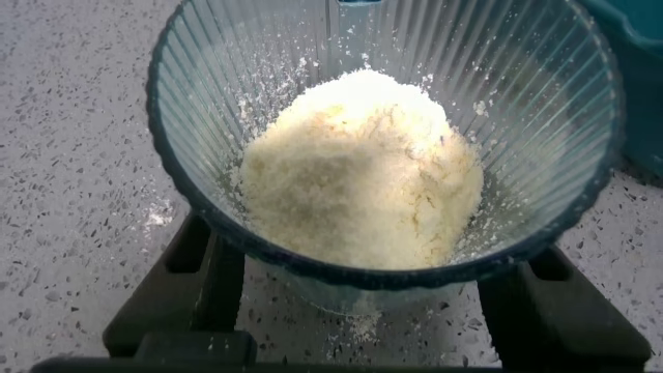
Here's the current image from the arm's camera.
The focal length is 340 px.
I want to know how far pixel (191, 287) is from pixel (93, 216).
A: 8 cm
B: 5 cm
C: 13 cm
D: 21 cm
C
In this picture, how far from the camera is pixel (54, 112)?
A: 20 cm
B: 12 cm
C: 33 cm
A
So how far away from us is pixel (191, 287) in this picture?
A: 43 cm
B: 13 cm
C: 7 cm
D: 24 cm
C
